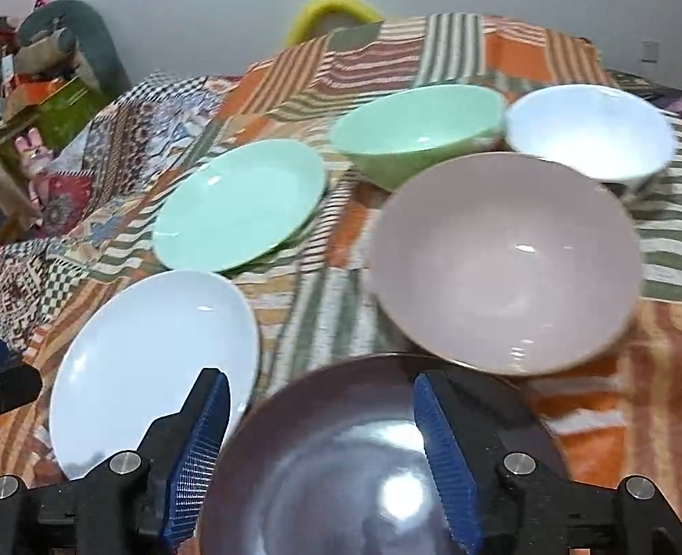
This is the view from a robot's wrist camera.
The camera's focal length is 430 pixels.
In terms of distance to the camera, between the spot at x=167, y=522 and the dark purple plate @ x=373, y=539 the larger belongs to the dark purple plate @ x=373, y=539.
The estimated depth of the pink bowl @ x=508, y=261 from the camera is 26.8 cm.
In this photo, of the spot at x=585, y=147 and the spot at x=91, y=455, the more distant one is the spot at x=585, y=147.
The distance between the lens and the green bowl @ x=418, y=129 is 36.9 cm.
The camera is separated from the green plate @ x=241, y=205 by 41.3 cm.
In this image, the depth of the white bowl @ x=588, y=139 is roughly 32.2 cm.
